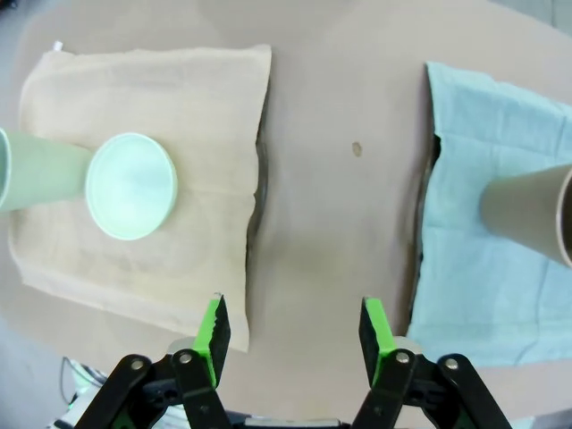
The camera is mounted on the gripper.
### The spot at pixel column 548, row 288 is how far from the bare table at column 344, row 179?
approx 31.0 cm

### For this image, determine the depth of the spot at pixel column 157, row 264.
Close to 36.7 cm.

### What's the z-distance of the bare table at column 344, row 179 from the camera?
Depth: 34.7 cm.

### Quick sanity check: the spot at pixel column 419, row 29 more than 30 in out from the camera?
no

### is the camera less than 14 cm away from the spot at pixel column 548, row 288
no

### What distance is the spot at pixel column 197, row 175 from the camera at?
Its depth is about 35.4 cm.

